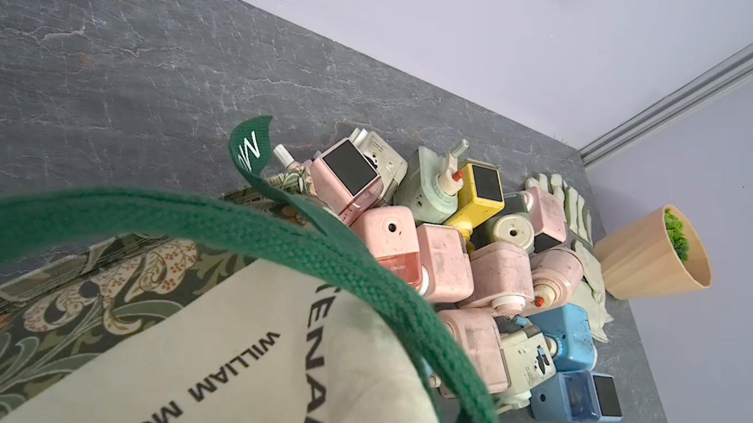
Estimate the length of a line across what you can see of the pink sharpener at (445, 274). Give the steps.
Real size ≈ 7.5 cm
Endpoints: (443, 226), (447, 302)
Apparent size = √((447 - 443)² + (302 - 226)²) = 76 px
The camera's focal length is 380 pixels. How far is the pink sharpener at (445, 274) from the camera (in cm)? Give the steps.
Depth = focal length × real size / apparent size = 380 × 7.5 / 76 = 37.5 cm
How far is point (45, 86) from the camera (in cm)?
32.4
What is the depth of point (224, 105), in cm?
40.7
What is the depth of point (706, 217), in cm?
66.2
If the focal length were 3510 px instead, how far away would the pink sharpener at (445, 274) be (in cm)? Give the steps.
Depth = focal length × real size / apparent size = 3510 × 7.5 / 76 = 346.4 cm
